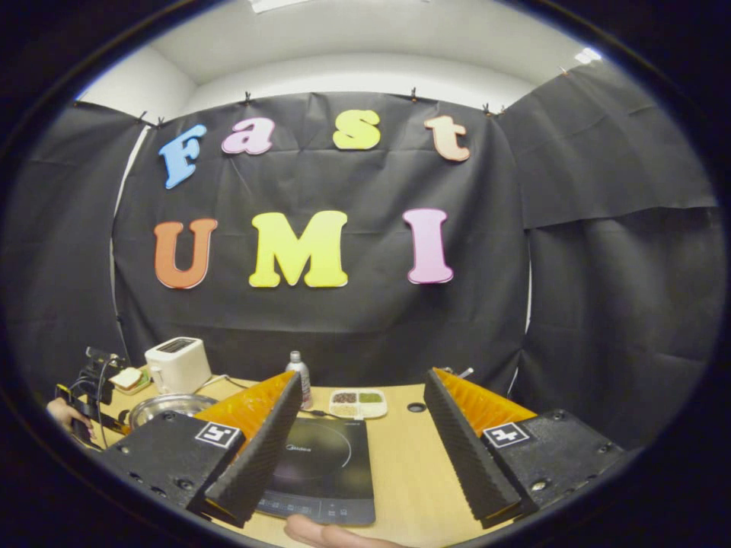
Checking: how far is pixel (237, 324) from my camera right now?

approx. 832 mm

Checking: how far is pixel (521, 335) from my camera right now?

approx. 837 mm

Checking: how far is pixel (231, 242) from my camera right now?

approx. 847 mm

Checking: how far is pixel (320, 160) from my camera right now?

approx. 902 mm

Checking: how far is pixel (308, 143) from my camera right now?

approx. 901 mm

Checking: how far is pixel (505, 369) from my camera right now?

approx. 850 mm

